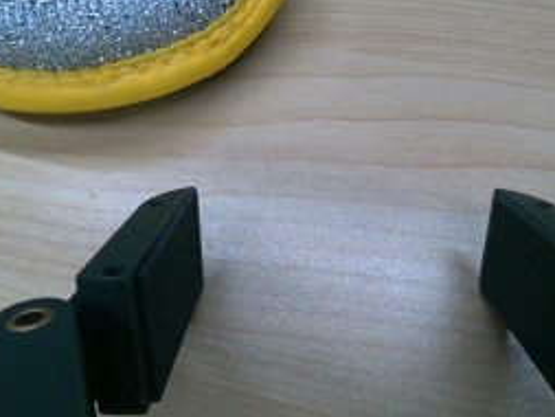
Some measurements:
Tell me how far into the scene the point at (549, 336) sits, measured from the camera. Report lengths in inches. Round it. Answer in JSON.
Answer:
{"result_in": 3}
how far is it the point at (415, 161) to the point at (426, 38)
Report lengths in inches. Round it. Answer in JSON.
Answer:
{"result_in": 2}
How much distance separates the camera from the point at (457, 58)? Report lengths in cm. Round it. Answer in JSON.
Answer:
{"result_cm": 14}
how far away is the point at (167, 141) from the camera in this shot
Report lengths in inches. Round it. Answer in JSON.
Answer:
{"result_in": 5}
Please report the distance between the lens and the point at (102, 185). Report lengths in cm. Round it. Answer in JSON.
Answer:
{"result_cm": 12}
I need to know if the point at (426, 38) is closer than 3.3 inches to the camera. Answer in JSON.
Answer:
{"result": false}
